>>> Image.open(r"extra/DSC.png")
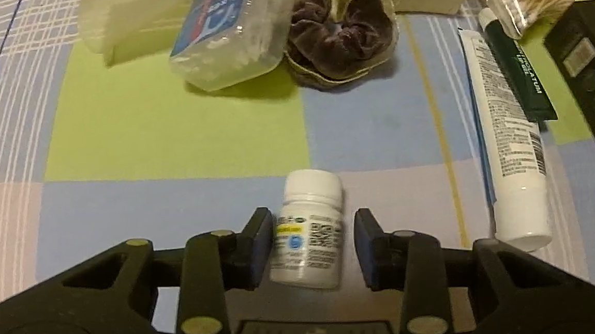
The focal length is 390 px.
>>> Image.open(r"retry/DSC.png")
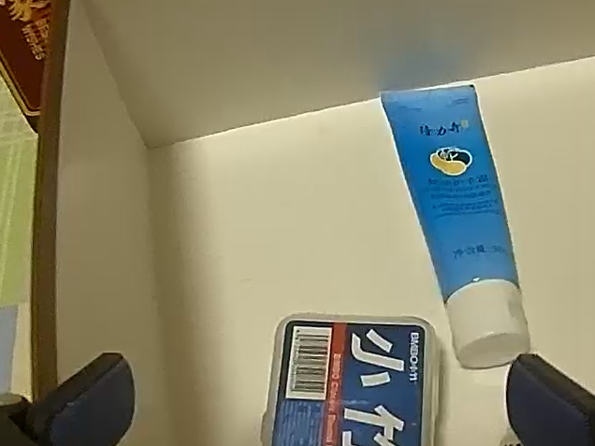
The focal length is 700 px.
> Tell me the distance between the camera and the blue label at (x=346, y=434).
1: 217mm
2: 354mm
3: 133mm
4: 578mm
1: 217mm
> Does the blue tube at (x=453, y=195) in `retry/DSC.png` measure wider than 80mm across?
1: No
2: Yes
1: No
